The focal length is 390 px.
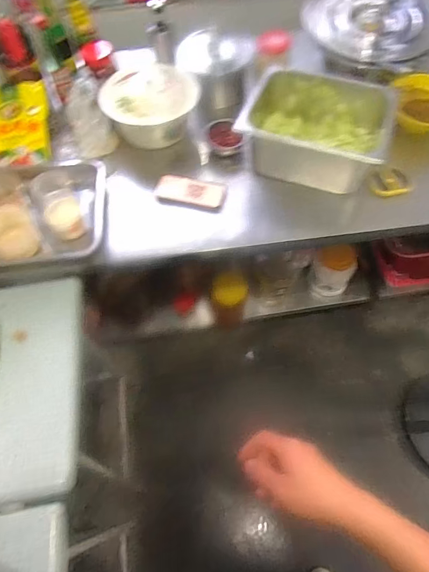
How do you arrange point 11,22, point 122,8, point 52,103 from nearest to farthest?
point 11,22, point 52,103, point 122,8

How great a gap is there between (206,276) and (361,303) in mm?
579

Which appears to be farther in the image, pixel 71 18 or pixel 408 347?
pixel 408 347

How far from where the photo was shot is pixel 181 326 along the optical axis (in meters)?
1.396

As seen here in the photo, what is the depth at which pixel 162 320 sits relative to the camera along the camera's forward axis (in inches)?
53.98

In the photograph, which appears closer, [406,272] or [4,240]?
[4,240]

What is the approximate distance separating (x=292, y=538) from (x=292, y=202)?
97.2cm

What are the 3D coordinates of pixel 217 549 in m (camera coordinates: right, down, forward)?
(0.010, 0.775, 1.197)

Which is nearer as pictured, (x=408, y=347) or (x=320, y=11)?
(x=320, y=11)

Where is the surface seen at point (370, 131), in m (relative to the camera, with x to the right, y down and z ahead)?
(0.382, -0.378, 0.937)

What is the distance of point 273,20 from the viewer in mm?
1217

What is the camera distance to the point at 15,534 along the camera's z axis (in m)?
0.603

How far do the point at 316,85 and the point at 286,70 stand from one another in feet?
0.264

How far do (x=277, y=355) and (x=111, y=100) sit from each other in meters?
0.994

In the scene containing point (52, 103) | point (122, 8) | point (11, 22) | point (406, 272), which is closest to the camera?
point (11, 22)

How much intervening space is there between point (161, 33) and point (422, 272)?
1113mm

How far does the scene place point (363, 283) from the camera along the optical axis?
141.0 cm

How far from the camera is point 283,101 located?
0.948 metres

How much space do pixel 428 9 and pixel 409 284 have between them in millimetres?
823

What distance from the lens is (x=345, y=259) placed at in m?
1.314

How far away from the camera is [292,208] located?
1.001 metres

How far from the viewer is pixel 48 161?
0.942 meters

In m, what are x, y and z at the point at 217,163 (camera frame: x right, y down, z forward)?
(0.010, -0.328, 1.030)
